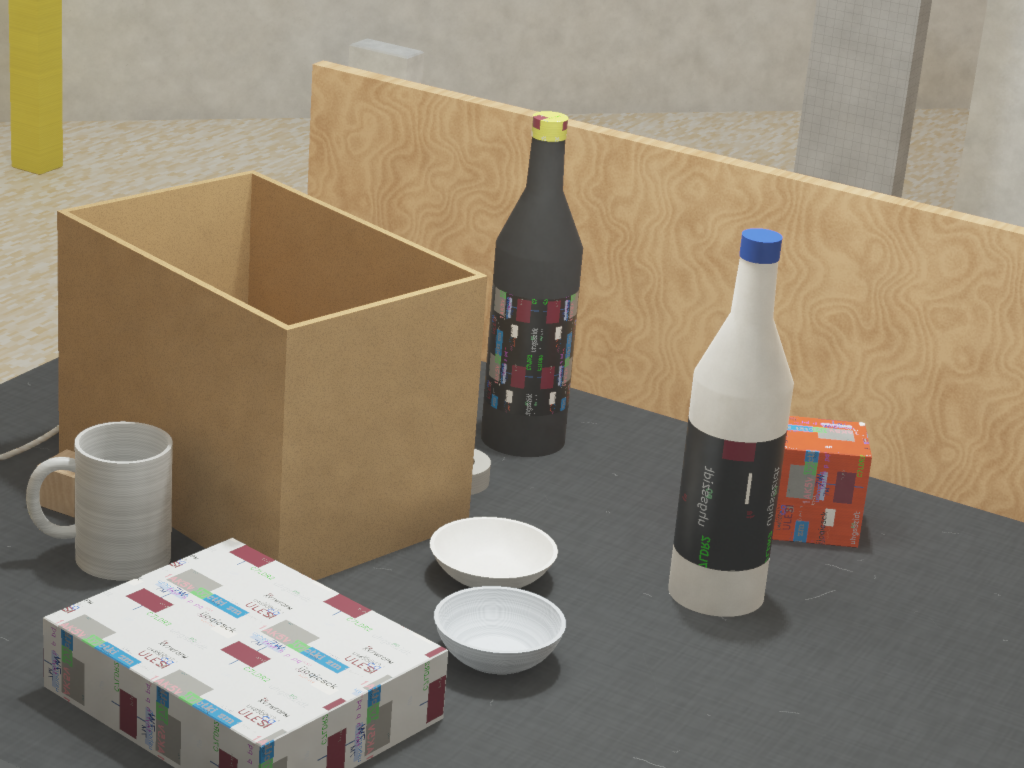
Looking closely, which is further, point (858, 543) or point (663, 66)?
point (663, 66)

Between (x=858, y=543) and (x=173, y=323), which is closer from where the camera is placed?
(x=173, y=323)

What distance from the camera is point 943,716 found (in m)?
1.593

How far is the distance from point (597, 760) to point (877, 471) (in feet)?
2.386

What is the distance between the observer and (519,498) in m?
1.863

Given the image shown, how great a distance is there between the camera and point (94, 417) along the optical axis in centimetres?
181.8

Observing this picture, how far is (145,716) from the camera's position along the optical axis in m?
1.466

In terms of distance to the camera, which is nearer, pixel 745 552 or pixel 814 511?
pixel 745 552

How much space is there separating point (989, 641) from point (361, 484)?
50.2cm

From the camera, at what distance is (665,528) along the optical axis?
6.012ft

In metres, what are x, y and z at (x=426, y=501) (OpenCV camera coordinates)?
(-0.069, 0.095, 1.766)

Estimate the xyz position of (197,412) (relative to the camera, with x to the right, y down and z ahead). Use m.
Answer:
(-0.244, 0.022, 1.704)

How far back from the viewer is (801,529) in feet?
5.979

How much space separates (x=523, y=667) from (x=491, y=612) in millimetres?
77

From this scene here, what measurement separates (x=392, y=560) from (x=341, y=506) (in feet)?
0.248

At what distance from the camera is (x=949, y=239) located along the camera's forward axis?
80.00 inches

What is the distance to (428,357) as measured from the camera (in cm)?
170.9
